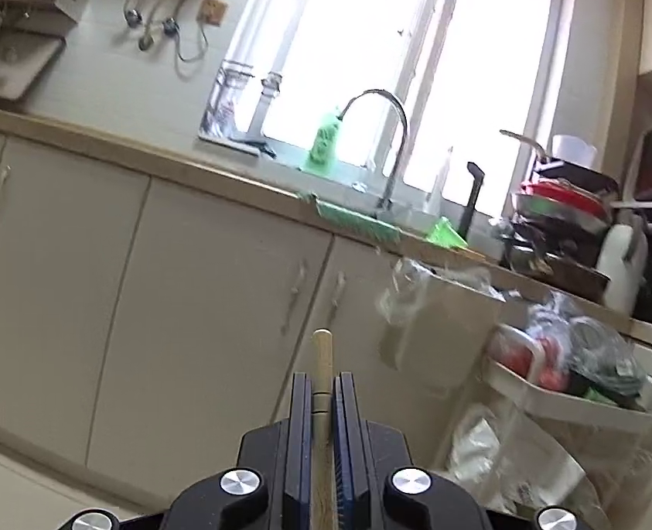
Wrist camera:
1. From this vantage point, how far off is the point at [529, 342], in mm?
735 mm
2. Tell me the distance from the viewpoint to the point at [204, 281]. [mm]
898 mm
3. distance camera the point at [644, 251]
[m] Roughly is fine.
1.08 m
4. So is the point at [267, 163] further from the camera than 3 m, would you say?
No
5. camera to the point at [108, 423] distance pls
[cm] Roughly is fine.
92 cm
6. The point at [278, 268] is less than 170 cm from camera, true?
Yes
